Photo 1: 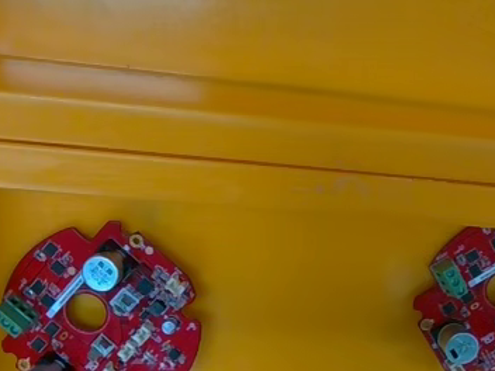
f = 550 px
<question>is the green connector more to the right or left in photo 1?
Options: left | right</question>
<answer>left</answer>
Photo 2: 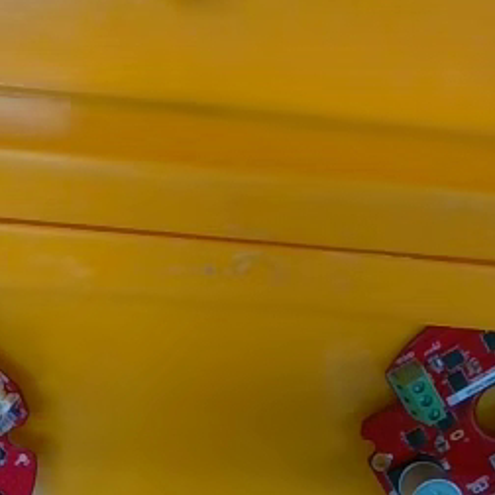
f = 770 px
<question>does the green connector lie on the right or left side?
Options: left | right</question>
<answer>right</answer>
